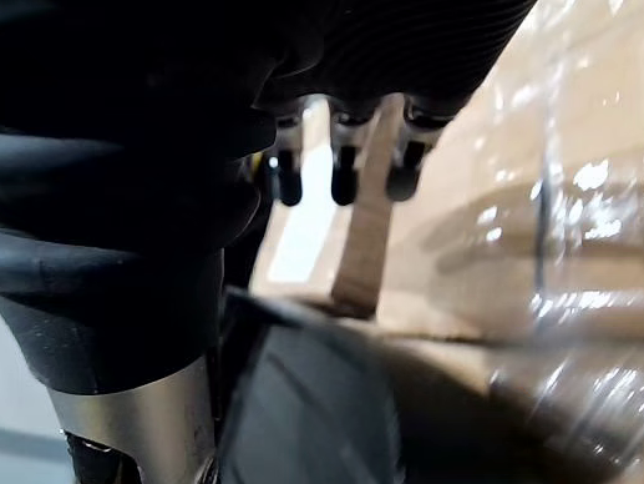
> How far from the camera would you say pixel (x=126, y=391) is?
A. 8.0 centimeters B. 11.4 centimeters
A
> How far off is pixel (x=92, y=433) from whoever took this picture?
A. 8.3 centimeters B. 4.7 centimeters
A
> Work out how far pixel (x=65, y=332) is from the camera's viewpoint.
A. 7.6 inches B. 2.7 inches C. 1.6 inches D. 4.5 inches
B
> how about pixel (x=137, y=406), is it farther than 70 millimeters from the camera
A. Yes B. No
A
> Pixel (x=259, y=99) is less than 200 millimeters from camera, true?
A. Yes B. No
A
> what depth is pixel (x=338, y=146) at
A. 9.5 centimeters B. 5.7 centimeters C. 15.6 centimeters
C
